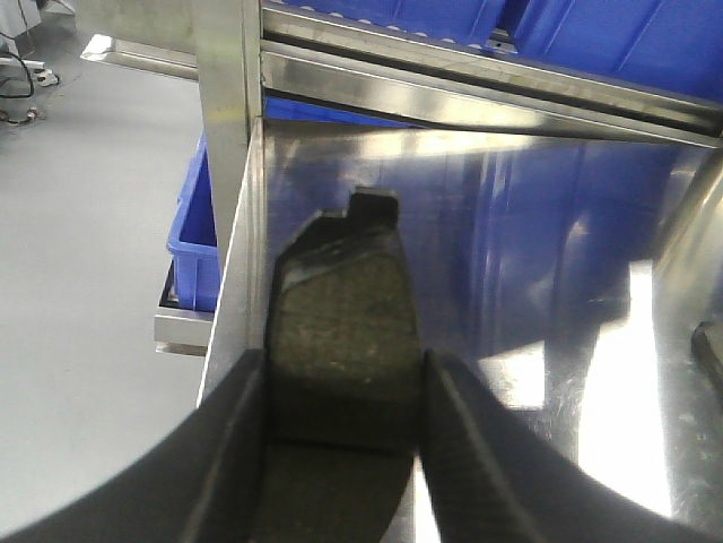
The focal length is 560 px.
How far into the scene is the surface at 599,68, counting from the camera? 0.694 meters
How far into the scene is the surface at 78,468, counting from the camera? 1.097 meters
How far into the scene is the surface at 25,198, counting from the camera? 1.647 meters
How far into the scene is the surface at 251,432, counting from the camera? 0.096 meters
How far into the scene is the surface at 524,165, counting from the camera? 0.590 meters
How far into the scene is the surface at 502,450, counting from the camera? 0.079 meters
